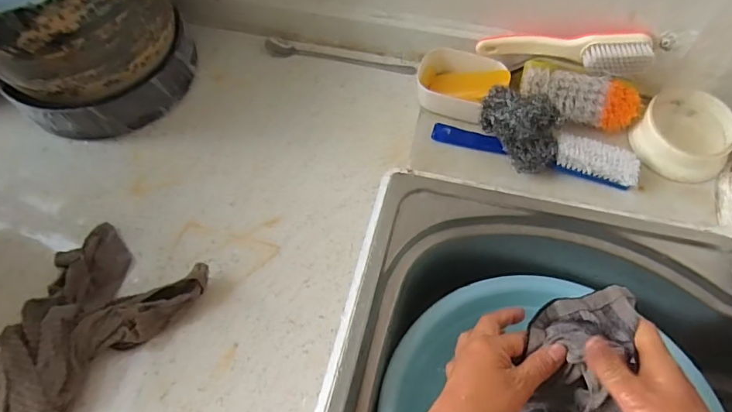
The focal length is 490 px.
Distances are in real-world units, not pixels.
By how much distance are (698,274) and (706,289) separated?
0.73 inches

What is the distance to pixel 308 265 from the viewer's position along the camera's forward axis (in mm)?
518

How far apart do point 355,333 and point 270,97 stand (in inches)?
12.49

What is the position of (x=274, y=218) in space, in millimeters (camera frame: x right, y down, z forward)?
(-97, 14, 545)

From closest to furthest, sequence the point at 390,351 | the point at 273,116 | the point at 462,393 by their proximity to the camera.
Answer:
1. the point at 462,393
2. the point at 390,351
3. the point at 273,116

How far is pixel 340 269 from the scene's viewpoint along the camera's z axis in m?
0.51

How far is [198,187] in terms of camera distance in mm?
570

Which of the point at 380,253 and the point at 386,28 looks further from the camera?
the point at 386,28

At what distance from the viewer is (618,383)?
34.2 centimetres

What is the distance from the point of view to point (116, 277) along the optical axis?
1.718 feet

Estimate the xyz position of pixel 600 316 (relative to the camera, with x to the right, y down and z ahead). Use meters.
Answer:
(0.202, 0.095, 0.405)

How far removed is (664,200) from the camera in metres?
0.53

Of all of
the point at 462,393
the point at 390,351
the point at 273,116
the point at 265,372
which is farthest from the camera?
the point at 273,116

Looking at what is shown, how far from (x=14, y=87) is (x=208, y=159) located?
0.21 m

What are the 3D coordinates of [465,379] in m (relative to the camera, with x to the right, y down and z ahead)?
(0.076, 0.131, 0.364)

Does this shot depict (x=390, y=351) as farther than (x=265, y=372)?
Yes

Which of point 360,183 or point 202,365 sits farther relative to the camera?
point 360,183

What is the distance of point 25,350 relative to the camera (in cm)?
45.5

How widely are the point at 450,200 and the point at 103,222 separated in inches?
14.78

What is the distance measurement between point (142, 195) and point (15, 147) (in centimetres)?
16.7

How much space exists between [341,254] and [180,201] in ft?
0.62

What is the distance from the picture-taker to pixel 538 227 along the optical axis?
1.744ft

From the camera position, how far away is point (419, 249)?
526mm
